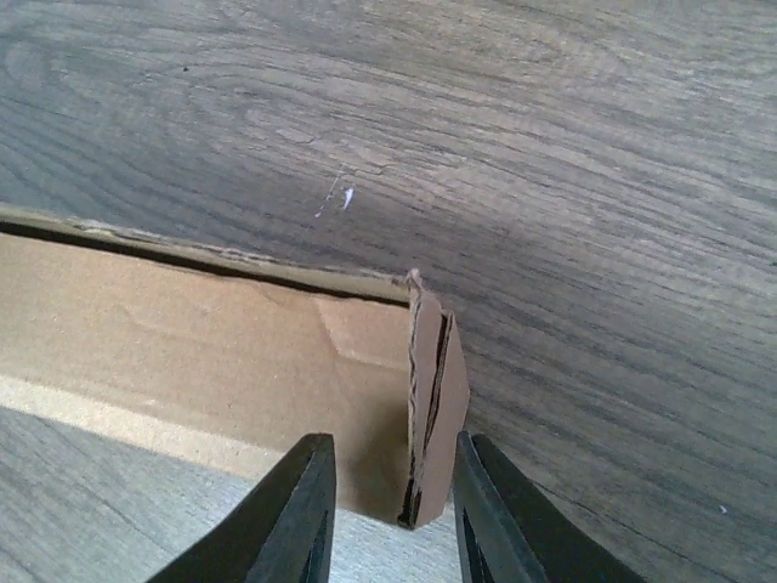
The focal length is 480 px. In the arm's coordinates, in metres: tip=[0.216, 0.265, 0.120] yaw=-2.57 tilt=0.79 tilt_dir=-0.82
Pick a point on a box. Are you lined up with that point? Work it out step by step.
Box: at (187, 351)
Going straight down, the gripper lands at: (402, 462)
Gap right in the picture ~ -0.058 m
Gap up in the picture ~ 0.027 m
Picture right, in the arm's axes = (cos(yaw), sin(yaw)) = (cos(-2.57), sin(-2.57)) = (-0.841, -0.541)
Picture up, in the arm's axes = (-sin(yaw), cos(yaw)) = (0.541, -0.841)
Move = gap right * picture right + gap up * picture up = -0.058 * (-0.841, -0.541) + 0.027 * (0.541, -0.841) = (0.063, 0.009) m
New position = tip + move = (0.216, 0.265) + (0.063, 0.009) = (0.279, 0.274) m
Length of the move = sqrt(0.063**2 + 0.009**2) = 0.064 m
Lined up (within 0.02 m)? 0.064 >= 0.02, so no
